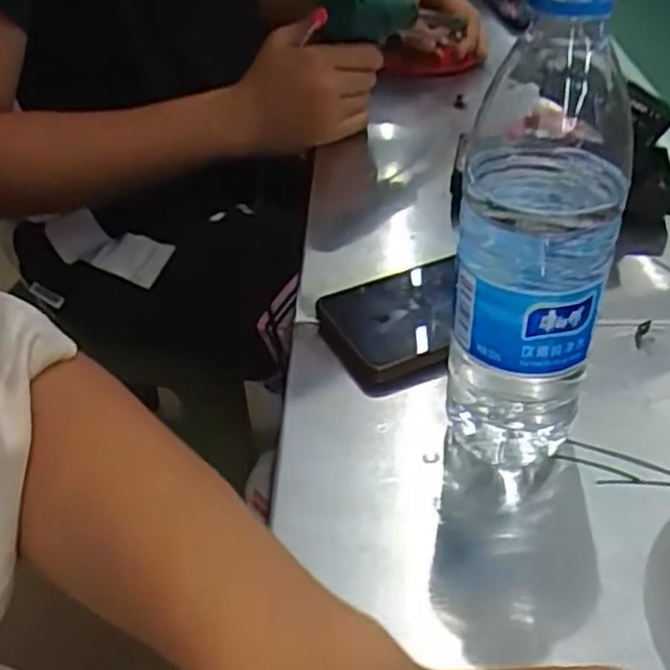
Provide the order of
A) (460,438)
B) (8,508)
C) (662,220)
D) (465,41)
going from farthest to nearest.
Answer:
(465,41)
(662,220)
(460,438)
(8,508)

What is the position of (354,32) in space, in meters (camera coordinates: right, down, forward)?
(0.017, -0.259, 0.649)

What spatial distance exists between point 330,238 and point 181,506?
0.489 metres

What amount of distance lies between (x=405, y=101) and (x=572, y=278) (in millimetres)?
564

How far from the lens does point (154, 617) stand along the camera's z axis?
27.7cm

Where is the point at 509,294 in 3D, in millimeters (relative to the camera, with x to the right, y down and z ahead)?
(71, -16, 305)

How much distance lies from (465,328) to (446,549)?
161mm

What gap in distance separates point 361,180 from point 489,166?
1.376 feet

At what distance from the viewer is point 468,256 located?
318 mm

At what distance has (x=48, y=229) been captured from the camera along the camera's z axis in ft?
2.625

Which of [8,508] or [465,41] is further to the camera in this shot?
[465,41]

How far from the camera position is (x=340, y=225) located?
2.471 ft

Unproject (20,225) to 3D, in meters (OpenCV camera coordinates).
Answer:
(-0.341, -0.119, 0.844)

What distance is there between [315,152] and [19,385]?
0.443 m

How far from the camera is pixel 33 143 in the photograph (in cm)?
70.4

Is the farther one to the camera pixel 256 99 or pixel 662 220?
pixel 256 99

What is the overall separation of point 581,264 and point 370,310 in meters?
0.174

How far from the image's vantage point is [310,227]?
761mm

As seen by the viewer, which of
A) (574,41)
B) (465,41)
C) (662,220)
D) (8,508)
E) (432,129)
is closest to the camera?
(574,41)

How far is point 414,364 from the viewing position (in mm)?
412

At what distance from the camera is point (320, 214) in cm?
75.3

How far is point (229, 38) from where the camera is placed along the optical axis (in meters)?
0.781

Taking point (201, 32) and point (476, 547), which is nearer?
point (476, 547)
